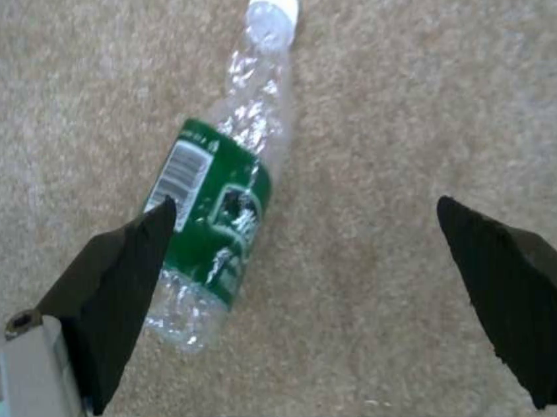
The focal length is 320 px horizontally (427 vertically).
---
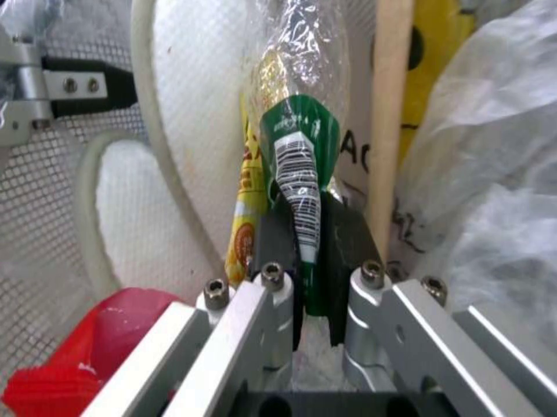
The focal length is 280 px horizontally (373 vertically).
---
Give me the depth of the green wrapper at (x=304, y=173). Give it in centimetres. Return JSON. {"answer_cm": 11.0}
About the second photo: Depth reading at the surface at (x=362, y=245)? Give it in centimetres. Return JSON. {"answer_cm": 9.8}
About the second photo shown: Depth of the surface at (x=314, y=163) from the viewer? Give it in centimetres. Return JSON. {"answer_cm": 11.1}
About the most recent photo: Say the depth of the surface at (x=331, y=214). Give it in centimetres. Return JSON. {"answer_cm": 11.0}
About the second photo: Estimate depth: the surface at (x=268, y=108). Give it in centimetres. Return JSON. {"answer_cm": 11.3}
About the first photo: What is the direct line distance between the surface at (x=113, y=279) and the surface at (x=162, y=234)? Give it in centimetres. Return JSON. {"answer_cm": 3.4}
